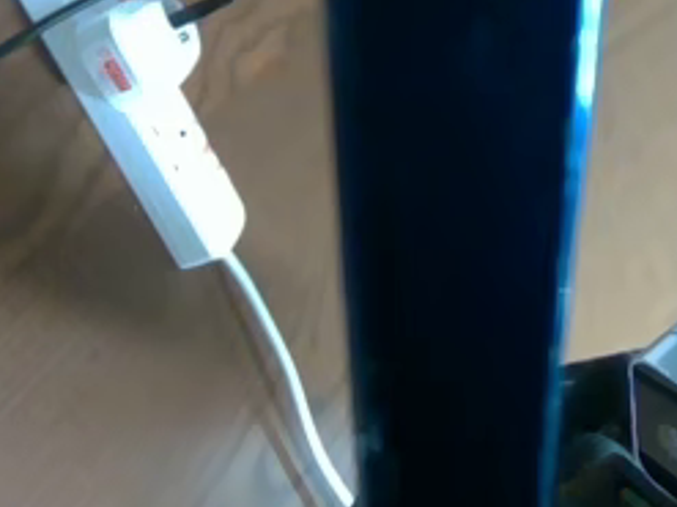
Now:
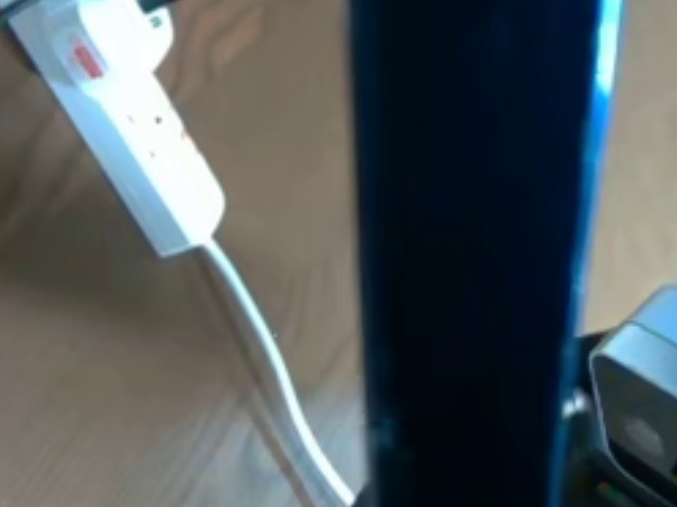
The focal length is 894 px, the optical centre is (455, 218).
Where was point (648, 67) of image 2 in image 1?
[666, 91]
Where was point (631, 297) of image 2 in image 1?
[645, 321]
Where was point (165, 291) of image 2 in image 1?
[185, 303]
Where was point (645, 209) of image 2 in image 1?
[661, 233]
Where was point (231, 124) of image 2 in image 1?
[253, 139]
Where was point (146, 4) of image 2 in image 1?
[175, 19]
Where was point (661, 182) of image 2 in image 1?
out of view
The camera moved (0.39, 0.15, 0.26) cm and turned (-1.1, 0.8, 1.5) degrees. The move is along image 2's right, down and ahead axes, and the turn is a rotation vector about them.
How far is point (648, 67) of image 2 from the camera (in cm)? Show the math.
In image 1: (666, 91)
Lens distortion: small
Without the rotation = (666, 91) rotated by (1.1, -0.8, -1.5) degrees = (650, 69)
Shift in x = 650 − 648 = 2 px, too small to triangulate
Depth ≈ 85.0 cm
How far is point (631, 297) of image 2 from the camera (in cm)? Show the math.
In image 1: (645, 321)
Lens distortion: small
Without the rotation = (645, 321) rotated by (1.1, -0.8, -1.5) degrees = (634, 299)
Shift in x = 634 − 631 = 3 px, too small to triangulate
Depth ≈ 98.4 cm
